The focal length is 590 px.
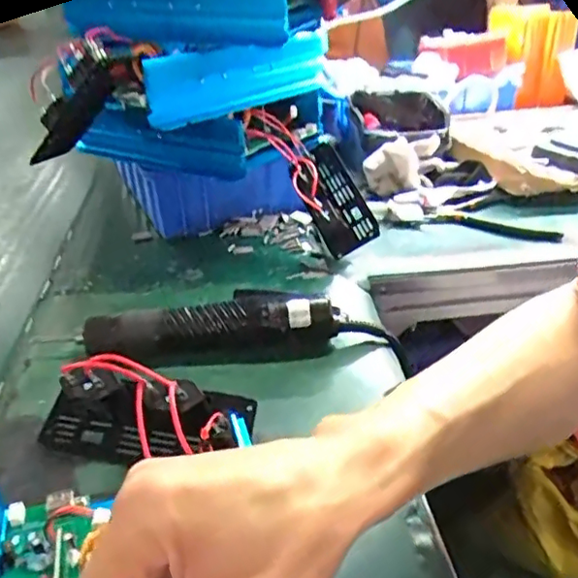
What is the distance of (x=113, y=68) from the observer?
493mm

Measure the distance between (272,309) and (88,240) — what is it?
36.8 cm

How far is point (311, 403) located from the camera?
43.1cm

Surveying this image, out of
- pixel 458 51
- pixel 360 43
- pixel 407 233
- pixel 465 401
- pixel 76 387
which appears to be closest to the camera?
pixel 465 401

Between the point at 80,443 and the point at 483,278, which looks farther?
the point at 483,278

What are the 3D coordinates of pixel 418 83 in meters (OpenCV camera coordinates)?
(0.184, -0.292, 0.834)

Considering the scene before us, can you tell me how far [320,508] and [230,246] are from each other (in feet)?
1.469

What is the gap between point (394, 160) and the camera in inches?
27.54

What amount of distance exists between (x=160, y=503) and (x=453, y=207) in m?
0.550

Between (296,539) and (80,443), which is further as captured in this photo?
(80,443)

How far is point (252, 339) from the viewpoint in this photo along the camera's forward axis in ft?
1.509

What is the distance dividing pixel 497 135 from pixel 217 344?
21.93 inches

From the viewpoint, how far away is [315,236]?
0.643 m

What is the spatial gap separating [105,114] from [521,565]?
3.064ft

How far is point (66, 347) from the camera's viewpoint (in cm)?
46.5

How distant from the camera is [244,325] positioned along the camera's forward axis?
460 millimetres

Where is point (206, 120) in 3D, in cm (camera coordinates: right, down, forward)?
(-8.0, -16.3, 56.8)

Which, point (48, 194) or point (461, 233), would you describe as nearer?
point (461, 233)

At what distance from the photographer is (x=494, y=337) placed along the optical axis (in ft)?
1.142

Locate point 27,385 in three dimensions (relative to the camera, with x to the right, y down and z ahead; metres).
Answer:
(-0.198, 0.073, 0.443)

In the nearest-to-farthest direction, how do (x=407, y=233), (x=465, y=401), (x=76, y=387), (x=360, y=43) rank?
1. (x=465, y=401)
2. (x=76, y=387)
3. (x=407, y=233)
4. (x=360, y=43)

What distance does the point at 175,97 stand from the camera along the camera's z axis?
0.523 m
